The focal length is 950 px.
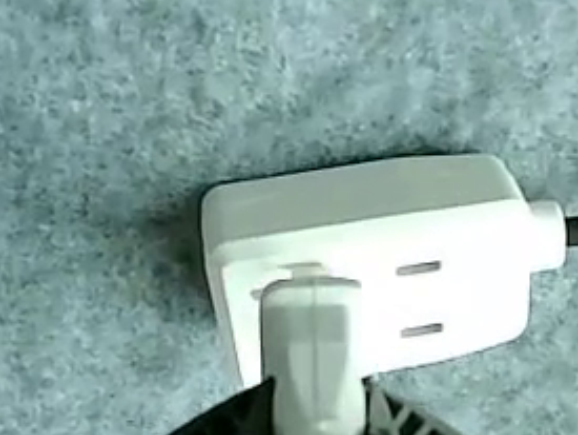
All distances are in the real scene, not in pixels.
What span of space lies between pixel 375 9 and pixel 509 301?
49mm

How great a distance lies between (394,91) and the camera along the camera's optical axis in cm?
14.9

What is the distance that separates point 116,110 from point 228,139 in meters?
0.017

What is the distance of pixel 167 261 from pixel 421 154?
0.149ft

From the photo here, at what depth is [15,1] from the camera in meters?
0.133

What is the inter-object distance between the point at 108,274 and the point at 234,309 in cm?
2.7

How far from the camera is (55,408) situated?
169mm

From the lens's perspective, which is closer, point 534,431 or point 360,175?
point 360,175

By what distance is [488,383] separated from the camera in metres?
0.184

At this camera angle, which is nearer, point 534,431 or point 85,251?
point 85,251

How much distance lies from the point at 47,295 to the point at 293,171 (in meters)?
0.045

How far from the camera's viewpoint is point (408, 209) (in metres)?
0.139

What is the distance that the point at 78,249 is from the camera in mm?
154

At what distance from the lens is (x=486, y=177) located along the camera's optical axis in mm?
145

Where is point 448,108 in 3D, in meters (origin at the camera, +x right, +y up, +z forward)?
(0.026, 0.017, 0.152)

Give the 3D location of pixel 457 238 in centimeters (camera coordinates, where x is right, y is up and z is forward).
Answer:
(2.4, -0.3, 13.7)

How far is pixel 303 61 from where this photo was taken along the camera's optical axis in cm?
14.4

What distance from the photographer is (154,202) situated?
152 millimetres

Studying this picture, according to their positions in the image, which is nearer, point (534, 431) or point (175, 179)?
point (175, 179)

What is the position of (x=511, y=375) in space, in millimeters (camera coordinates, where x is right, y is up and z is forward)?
(44, -31, 183)
